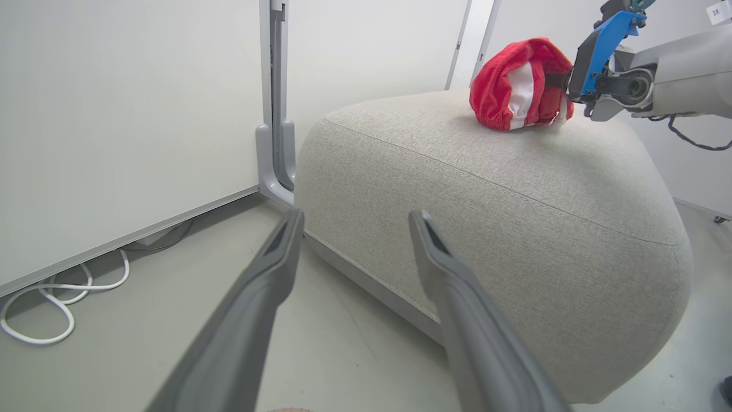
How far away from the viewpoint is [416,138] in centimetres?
39.0

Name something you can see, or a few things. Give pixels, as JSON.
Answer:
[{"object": "white cable", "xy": [35, 320]}, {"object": "small white tag", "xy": [718, 11]}]

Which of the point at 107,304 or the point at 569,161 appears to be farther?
the point at 107,304

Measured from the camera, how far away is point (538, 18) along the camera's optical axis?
115.1 cm

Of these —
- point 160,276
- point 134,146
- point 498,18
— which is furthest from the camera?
point 498,18

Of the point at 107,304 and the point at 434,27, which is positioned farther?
the point at 434,27

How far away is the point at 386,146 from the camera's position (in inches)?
15.60

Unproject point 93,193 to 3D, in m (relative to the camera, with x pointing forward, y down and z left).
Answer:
(0.452, -0.007, 0.463)

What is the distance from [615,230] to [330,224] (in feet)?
1.238

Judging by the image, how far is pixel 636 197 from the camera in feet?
0.971

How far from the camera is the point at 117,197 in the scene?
0.486 metres

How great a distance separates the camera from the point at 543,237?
0.287 meters

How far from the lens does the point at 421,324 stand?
0.443 metres

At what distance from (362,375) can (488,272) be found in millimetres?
271

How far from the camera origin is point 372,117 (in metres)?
0.447

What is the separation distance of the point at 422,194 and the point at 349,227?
0.495 feet

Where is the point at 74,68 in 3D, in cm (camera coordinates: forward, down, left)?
(37.4, -18.6, 41.9)

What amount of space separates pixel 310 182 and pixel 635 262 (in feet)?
1.431
